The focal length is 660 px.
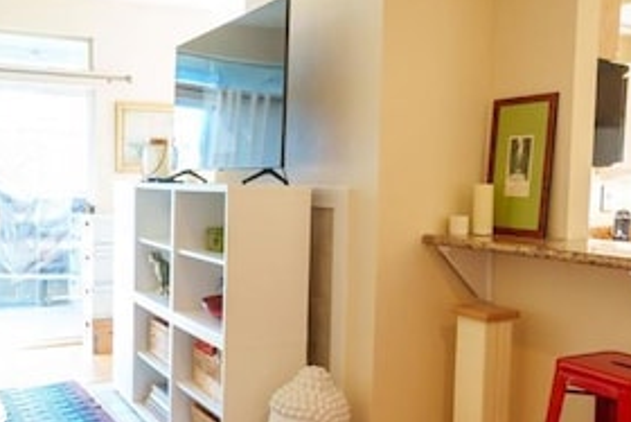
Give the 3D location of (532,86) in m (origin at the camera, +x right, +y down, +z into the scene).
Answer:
(0.79, -0.46, 2.60)

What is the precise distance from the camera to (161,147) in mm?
3467

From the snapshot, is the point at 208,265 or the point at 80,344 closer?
the point at 208,265

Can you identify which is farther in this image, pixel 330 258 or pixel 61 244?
pixel 61 244

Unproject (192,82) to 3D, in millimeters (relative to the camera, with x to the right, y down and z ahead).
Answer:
(-624, -637, 3225)

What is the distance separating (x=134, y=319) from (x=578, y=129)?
2.25 m

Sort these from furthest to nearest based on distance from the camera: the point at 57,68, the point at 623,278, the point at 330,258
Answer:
the point at 57,68 → the point at 330,258 → the point at 623,278

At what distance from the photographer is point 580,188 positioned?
253 centimetres

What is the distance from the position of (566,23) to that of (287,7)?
39.4 inches

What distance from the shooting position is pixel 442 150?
2646mm

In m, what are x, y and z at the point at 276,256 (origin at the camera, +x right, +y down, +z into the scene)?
(-0.17, 0.18, 2.59)

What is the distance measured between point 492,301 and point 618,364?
0.72 metres

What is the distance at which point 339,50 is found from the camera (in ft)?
8.79

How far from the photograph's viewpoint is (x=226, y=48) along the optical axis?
292 cm

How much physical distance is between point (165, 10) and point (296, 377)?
3.34m

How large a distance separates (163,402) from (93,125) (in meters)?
2.28

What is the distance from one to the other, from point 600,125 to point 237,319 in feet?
5.36

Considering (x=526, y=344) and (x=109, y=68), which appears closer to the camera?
(x=526, y=344)

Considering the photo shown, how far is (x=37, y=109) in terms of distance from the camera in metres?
4.41

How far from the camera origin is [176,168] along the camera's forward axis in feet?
11.1

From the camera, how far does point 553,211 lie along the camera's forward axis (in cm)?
253

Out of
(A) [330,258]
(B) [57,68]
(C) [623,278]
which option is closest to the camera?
(C) [623,278]

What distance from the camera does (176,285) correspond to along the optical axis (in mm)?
2950
